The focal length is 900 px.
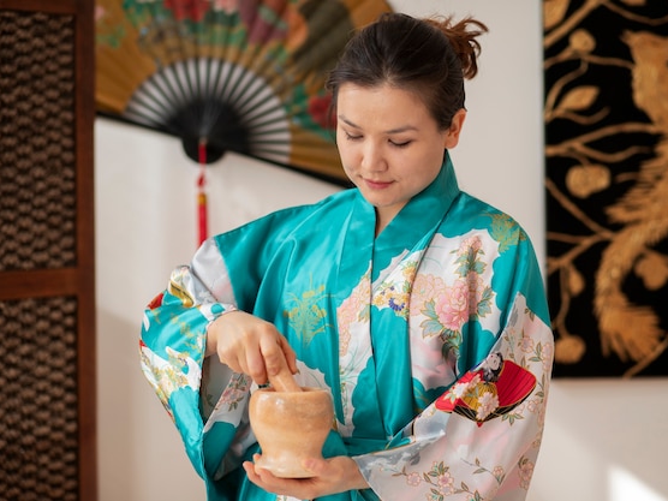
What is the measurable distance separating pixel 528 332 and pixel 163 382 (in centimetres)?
55

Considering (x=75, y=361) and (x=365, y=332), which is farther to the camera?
(x=75, y=361)

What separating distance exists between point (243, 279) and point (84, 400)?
115 cm

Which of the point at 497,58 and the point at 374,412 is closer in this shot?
the point at 374,412

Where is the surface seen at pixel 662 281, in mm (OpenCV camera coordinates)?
(1126, 107, 3098)

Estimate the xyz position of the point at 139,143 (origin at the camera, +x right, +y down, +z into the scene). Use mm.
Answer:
(-634, -350, 2958)

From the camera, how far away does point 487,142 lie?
308 centimetres

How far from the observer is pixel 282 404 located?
1.11 m

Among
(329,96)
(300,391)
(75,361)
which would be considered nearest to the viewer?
(300,391)

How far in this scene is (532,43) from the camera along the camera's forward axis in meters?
3.07

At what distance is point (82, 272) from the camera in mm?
2347

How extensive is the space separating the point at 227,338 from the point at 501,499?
459 mm

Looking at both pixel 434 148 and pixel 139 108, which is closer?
pixel 434 148

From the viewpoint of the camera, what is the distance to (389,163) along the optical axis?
1216 millimetres

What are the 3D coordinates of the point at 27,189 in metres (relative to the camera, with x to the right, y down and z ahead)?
(-0.78, -0.16, 2.30)

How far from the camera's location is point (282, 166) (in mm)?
2989

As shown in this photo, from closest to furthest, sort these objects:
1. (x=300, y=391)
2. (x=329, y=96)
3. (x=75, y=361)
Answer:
(x=300, y=391) → (x=75, y=361) → (x=329, y=96)

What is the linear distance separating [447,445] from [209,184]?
191 centimetres

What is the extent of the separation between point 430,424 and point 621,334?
6.76 feet

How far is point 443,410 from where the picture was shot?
1.20 m

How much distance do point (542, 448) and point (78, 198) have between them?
1784mm

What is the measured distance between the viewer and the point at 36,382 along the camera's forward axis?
2337 millimetres

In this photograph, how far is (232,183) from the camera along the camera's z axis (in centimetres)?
300
